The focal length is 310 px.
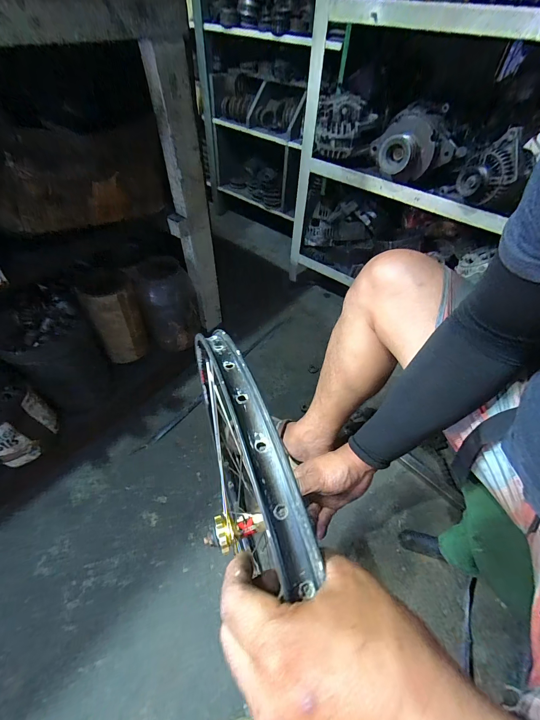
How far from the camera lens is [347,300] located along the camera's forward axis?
0.572 metres

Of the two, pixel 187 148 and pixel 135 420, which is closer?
pixel 187 148

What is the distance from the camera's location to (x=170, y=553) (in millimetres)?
669

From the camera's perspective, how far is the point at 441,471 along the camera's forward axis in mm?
785

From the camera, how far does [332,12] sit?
27.41 inches

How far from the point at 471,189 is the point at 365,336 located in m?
0.505

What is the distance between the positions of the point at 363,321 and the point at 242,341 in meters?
0.582

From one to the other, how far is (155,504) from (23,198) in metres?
0.661

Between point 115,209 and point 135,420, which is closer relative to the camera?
point 115,209

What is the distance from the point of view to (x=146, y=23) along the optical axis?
18.57 inches

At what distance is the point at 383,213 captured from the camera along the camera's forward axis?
986mm

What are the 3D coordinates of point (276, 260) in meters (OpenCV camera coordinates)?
(0.032, -0.461, 1.431)

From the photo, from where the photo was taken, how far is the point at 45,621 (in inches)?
23.20

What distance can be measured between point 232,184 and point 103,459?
1.348 metres

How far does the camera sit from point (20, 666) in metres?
0.547

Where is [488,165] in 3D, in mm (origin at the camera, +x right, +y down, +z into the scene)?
(486, -433, 689)

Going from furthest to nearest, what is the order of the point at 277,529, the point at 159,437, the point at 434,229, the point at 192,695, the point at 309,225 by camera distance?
the point at 309,225 > the point at 434,229 > the point at 159,437 > the point at 192,695 > the point at 277,529

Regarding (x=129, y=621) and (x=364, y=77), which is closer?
(x=129, y=621)

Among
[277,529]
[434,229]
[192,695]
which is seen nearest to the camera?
[277,529]

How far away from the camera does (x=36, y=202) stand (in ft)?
1.746

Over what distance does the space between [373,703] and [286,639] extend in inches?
1.70

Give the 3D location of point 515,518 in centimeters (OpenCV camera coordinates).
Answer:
(32.4, 21.0, 41.0)

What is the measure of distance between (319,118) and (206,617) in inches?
47.63
